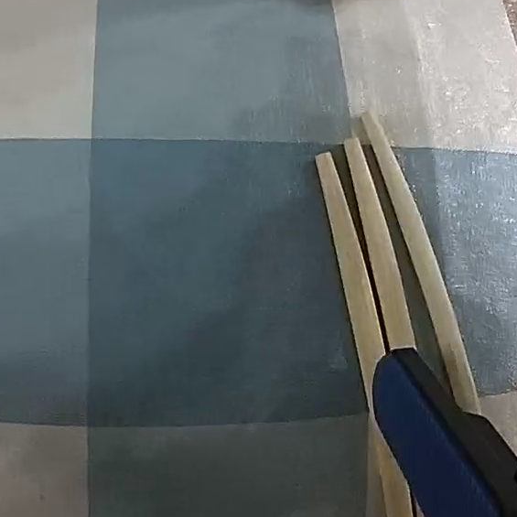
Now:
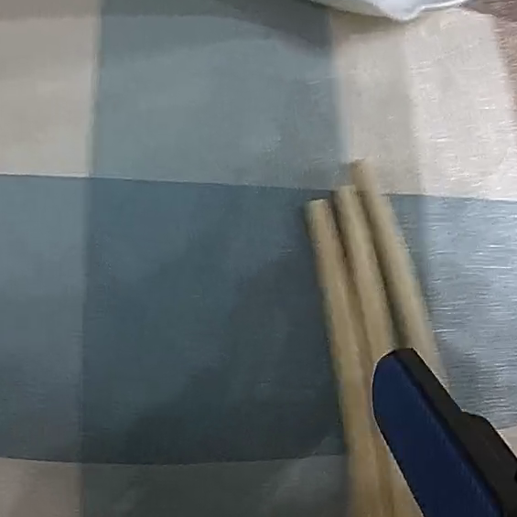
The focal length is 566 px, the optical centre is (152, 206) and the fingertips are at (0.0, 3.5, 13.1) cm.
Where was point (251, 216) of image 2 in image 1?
[257, 172]
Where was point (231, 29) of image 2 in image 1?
out of view
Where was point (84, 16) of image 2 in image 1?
out of view
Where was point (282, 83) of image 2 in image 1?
[284, 40]
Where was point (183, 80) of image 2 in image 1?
[184, 41]
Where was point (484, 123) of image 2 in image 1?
[491, 76]
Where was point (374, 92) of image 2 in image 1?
[378, 47]
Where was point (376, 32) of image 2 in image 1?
out of view
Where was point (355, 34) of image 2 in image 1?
out of view
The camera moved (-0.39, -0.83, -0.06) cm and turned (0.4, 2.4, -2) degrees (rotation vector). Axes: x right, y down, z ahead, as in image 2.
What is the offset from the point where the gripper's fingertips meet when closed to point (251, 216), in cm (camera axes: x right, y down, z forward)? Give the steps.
In image 1: (257, 172)
Lens distortion: small
Without the rotation = (257, 172) rotated by (-0.4, -2.4, 2) degrees = (234, 179)
Parallax in y = 179 - 216 = -37 px
Pixels from centre = 179 - 206 = -27 px
Depth = (focal length * move down - pixels from centre * move ahead) / parallax = (566 * (-0.83) - (-27) * (-0.06)) / (-37) = (-469.78 - 1.62) / (-37) = -471.4 / (-37) = 12.7 cm
Right of the camera = (x - centre x) * depth / focal length = (251 - 152) * 12.7 / 566 = 2.2 cm
Down from the camera = (y - centre y) * depth / focal length = (216 - 206) * 12.7 / 566 = 0.2 cm
Offset = (right, down, depth) - fingertips = (2.2, 0.2, 12.7) - (0.0, 3.5, 13.1) = (2.2, -3.3, -0.4) cm
Is that point where the fingertips would close? no
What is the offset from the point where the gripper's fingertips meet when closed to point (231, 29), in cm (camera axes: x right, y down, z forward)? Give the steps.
In image 1: out of view, so can't triangulate
Depth: about 14.2 cm
Right of the camera: about 2.1 cm
Down from the camera: about -4.6 cm
Offset = (right, down, depth) - fingertips = (2.1, -4.6, 14.2) - (0.0, 3.5, 13.1) = (2.1, -8.1, 1.1) cm
Is that point where the fingertips would close? no
